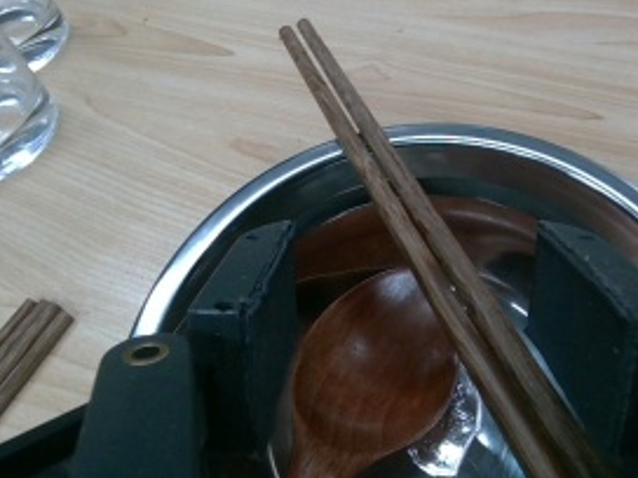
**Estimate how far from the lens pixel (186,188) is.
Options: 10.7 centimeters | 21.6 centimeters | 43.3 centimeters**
21.6 centimeters

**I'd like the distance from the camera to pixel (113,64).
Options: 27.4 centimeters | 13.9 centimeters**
27.4 centimeters

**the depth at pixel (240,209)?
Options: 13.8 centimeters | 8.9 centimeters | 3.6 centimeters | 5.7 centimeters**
13.8 centimeters

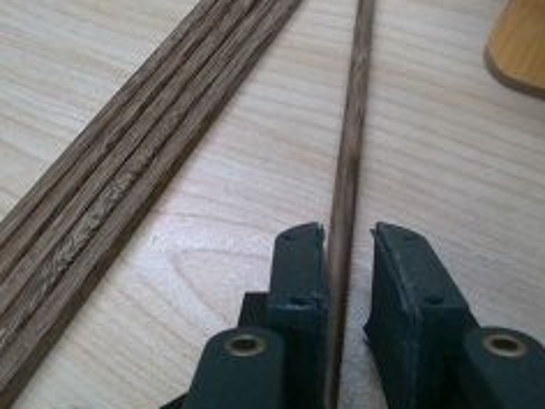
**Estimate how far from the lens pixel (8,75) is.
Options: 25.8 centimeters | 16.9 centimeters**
16.9 centimeters

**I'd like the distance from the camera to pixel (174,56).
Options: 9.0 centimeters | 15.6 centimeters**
15.6 centimeters

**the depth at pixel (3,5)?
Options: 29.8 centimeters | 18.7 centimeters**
18.7 centimeters

